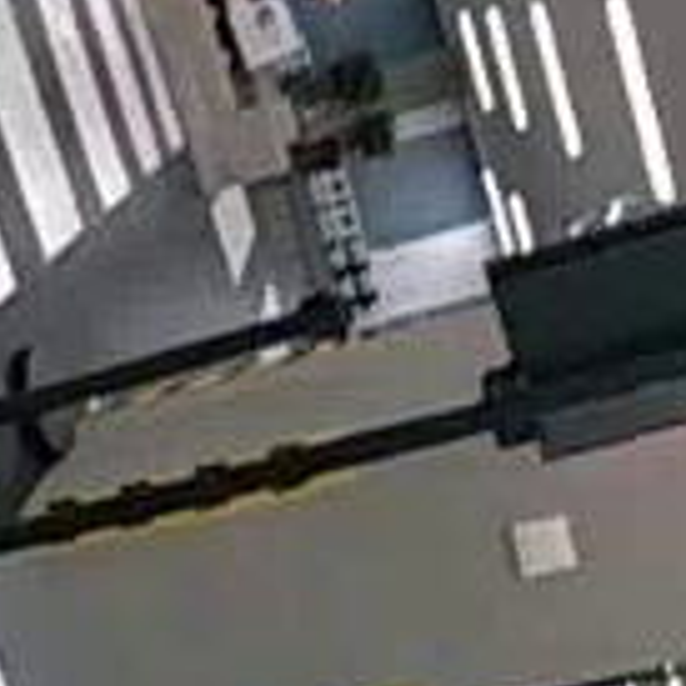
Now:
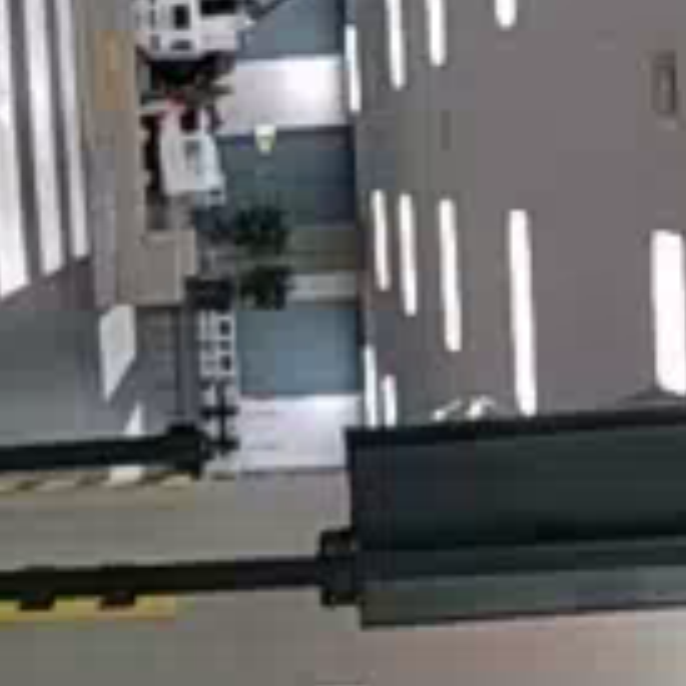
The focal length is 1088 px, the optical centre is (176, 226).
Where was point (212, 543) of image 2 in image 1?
[373, 405]
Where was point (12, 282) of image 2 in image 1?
[115, 192]
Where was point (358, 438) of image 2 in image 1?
[498, 269]
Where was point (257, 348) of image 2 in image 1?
[375, 198]
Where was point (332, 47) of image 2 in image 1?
out of view
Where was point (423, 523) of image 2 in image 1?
[588, 343]
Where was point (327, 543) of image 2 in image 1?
[492, 384]
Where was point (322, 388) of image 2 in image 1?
[449, 222]
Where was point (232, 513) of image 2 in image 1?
[387, 373]
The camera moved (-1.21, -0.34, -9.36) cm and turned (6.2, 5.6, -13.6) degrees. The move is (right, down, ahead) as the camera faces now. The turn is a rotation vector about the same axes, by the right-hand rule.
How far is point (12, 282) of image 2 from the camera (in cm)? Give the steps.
Match in image 1: (115, 192)
Lens distortion: small
With the camera's turn undone = (115, 192) rotated by (-6.2, -5.6, 13.6) degrees = (4, 283)
Disparity in x = 4 - 12 = -8 px, too small to triangulate
Estimated depth ≈ 455.5 cm
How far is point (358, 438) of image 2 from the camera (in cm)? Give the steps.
Match in image 1: (498, 269)
Lens distortion: small
With the camera's turn undone = (498, 269) rotated by (-6.2, -5.6, 13.6) degrees = (357, 446)
Disparity in y = 446 - 438 = 8 px, too small to triangulate
Estimated depth ≈ 181.6 cm
